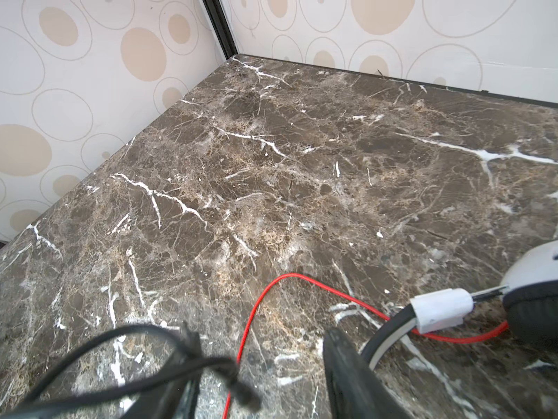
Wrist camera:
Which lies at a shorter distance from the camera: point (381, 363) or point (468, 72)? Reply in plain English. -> That would be point (381, 363).
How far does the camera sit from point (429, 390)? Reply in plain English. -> The depth is 18.8 centimeters.
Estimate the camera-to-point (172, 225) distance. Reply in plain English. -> It's about 35.3 centimeters away.
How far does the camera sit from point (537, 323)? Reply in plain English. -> Around 14.9 centimeters.
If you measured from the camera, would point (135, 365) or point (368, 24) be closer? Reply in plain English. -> Closer: point (135, 365)
